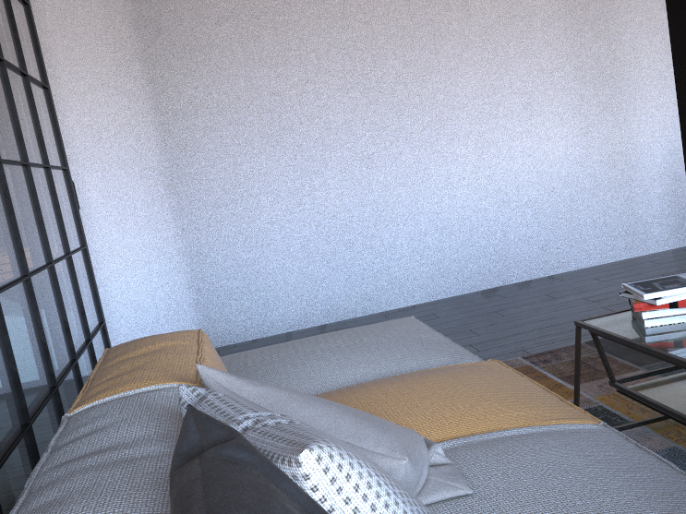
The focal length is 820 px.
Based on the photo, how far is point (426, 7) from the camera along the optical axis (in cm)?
515

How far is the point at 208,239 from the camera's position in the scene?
5.05 m

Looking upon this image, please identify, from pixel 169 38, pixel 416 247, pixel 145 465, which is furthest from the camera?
pixel 416 247

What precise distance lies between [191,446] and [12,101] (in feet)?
8.23

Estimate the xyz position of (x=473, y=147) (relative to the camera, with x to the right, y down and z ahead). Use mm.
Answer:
(839, -706, 5278)

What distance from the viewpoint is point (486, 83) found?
5256mm

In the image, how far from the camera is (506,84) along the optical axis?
17.3 feet

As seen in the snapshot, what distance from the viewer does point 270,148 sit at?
5.07 meters

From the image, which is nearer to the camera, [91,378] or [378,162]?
[91,378]

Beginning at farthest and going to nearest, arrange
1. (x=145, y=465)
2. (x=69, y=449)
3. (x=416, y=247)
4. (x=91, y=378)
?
(x=416, y=247), (x=91, y=378), (x=69, y=449), (x=145, y=465)

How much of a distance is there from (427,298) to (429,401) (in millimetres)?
3444

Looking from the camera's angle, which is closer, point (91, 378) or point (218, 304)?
point (91, 378)

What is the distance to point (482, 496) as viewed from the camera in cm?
131

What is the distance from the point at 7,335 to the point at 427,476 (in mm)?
1395

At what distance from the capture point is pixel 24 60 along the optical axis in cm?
341

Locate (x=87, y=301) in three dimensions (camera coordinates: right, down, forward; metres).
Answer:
(-1.15, 0.20, 3.73)

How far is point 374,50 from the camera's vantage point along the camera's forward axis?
512 centimetres

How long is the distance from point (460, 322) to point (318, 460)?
380cm

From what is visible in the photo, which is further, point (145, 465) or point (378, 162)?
point (378, 162)

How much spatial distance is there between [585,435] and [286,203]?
144 inches

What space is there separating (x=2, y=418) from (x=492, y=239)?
3.78 metres

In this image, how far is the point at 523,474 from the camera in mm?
1375

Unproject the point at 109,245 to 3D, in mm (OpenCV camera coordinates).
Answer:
(-1397, -64, 4958)
